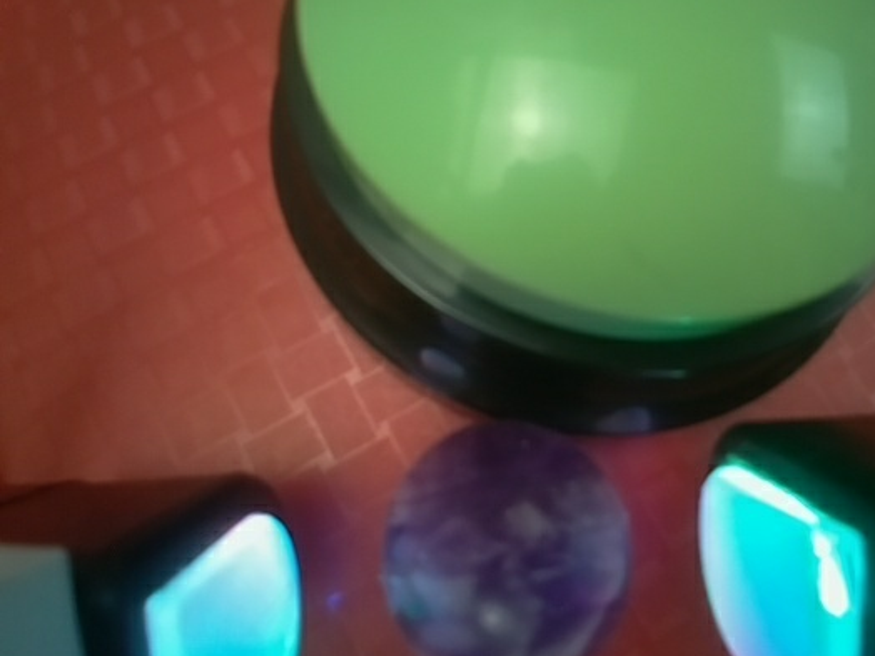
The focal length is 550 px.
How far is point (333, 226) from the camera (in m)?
0.061
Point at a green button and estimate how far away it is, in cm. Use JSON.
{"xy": [618, 104], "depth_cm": 4.8}
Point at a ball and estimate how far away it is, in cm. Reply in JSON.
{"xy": [506, 556], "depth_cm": 4.8}
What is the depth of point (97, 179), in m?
0.081
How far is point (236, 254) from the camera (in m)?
0.080
